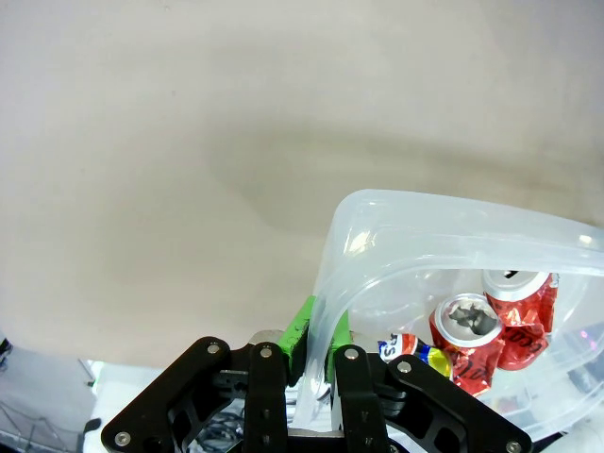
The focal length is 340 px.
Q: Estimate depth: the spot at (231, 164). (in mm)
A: ~282 mm
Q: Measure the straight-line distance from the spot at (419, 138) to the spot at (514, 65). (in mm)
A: ~123 mm
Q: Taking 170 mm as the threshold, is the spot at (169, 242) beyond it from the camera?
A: Yes
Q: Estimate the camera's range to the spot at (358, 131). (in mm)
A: ~274 mm
